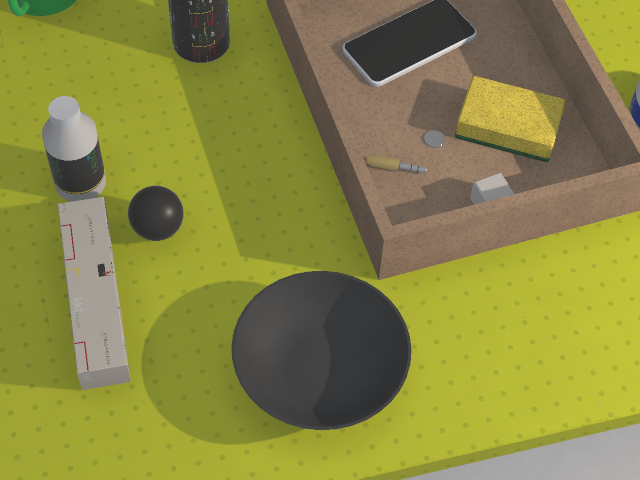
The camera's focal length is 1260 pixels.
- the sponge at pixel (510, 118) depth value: 1.37 meters
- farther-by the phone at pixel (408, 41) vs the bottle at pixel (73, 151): 0.19 meters
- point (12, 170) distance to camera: 1.36 meters
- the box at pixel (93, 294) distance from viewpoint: 1.23 meters
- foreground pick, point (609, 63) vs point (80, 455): point (80, 455)
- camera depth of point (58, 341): 1.24 meters
